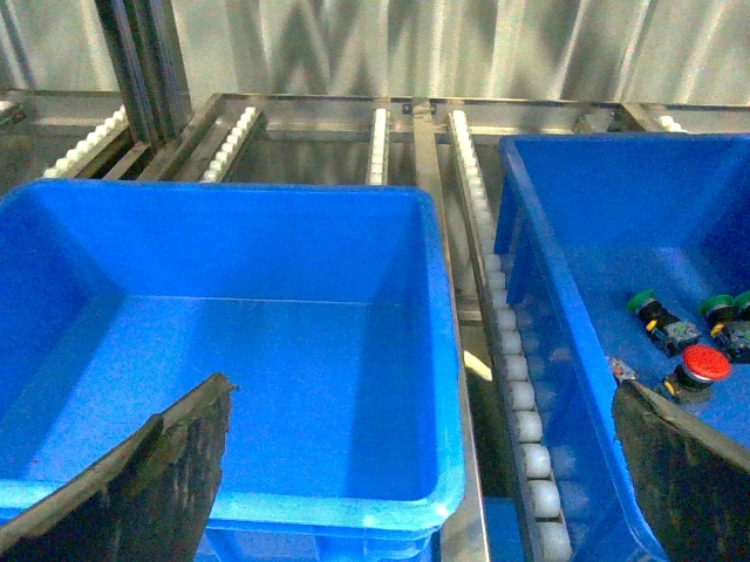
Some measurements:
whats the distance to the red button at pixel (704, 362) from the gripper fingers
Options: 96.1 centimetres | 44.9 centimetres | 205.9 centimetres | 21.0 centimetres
44.9 centimetres
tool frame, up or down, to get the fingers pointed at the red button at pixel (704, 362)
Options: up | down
down
